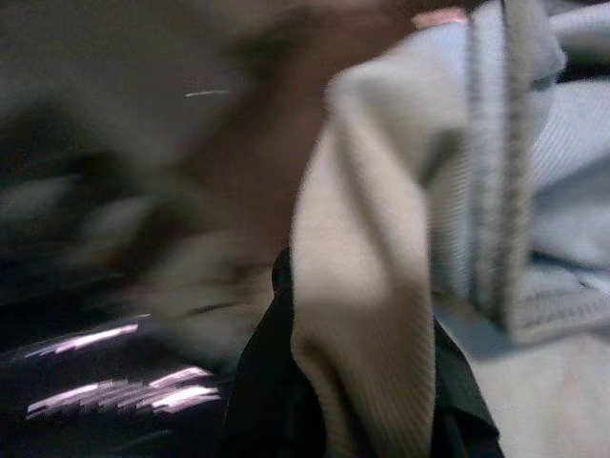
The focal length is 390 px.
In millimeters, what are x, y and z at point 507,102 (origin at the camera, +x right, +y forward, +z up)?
(36, 70, 23)

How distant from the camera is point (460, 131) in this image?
68 mm

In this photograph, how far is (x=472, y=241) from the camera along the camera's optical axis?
72mm

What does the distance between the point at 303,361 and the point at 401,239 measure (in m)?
0.025

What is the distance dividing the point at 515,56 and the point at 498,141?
0.060 feet

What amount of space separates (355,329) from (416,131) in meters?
0.035

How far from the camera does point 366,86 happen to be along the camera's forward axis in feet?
0.228

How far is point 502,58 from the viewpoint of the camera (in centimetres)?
7.3

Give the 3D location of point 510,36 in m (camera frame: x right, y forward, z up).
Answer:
(0.039, 0.075, 0.037)

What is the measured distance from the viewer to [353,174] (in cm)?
6.8

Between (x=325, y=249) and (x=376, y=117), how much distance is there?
25mm

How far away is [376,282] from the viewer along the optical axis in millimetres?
61

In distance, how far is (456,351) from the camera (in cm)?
6.3

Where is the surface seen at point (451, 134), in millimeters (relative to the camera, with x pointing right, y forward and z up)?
(25, 68, 17)

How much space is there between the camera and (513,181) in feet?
0.226

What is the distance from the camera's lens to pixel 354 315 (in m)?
0.061

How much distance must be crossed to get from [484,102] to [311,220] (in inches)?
1.49
